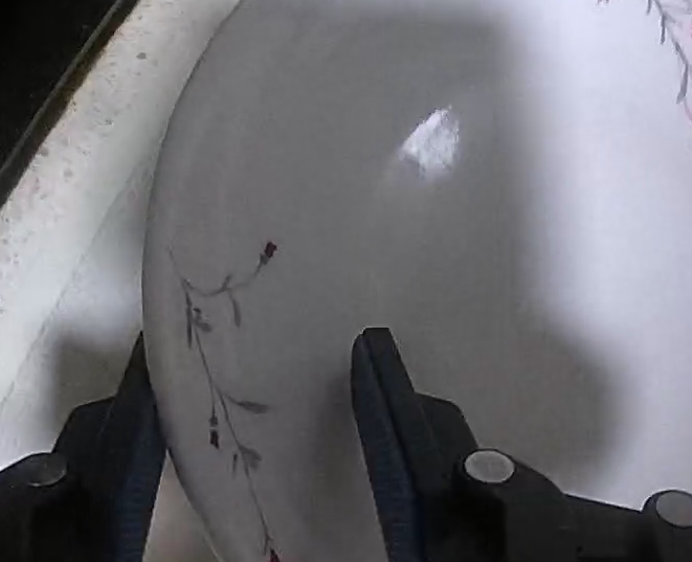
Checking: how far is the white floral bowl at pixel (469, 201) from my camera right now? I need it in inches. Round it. The estimated depth of the white floral bowl at pixel (469, 201) from the camera is 7 inches.
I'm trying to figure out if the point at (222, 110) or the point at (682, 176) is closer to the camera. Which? Comparing the point at (222, 110) with the point at (682, 176), the nearer to the camera is the point at (222, 110).
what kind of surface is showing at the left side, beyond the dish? pale speckled countertop
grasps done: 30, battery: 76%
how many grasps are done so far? 30 grasps are done so far.
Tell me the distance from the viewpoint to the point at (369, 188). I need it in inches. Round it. The camera depth at the point at (369, 188) is 6 inches.
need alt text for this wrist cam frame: Two dark gripper fingers reach over the rim of a white dish decorated with thin floral sprigs.
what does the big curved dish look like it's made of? It looks like glazed ceramic or porcelain.
